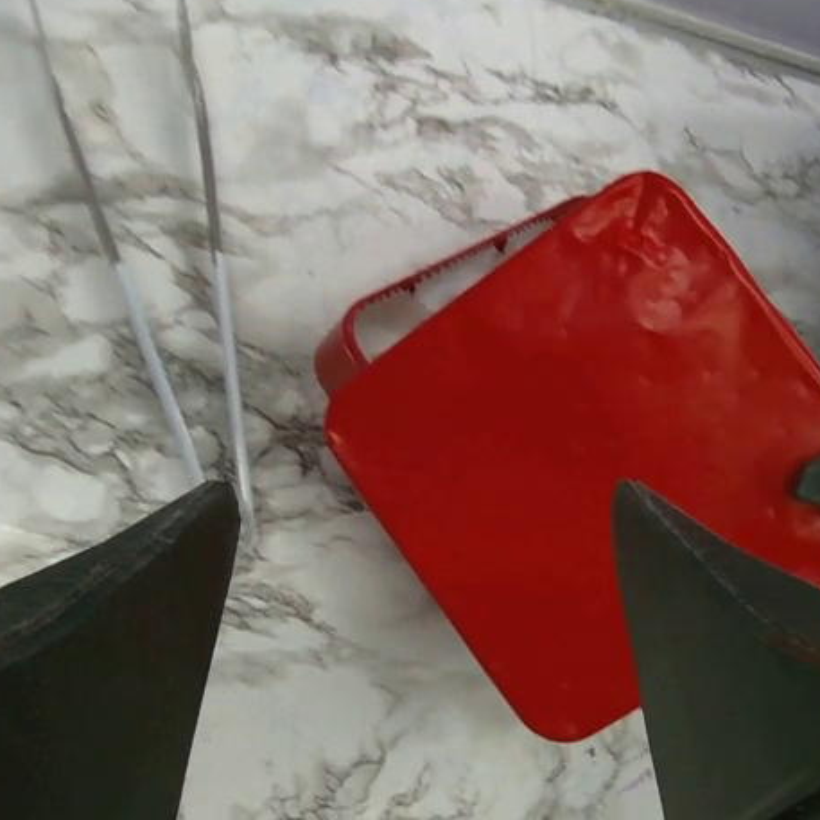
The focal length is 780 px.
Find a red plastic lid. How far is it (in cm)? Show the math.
Position in the image: (612, 366)
Opposite edges: (433, 594), (793, 336)
Size in the image = √((793 − 433)² + (594 − 336)²) = 443 px
Real size ≈ 17.7 cm
Distance from the camera = focal length × real size ÷ size in the image = 780 × 17.7 ÷ 443 = 31.2 cm
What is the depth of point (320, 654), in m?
0.377
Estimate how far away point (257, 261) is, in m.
0.412
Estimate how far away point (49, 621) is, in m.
0.082
